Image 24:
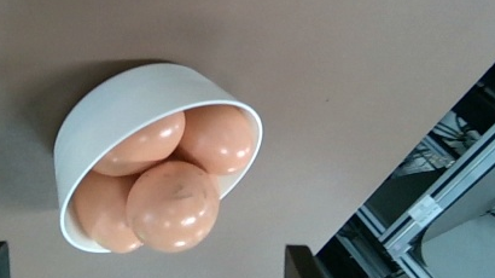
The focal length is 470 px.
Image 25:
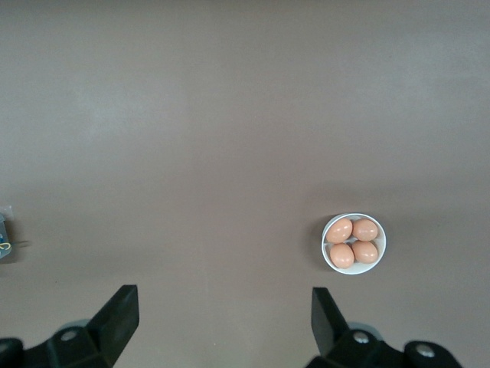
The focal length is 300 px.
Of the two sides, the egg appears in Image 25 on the right.
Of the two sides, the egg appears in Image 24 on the left.
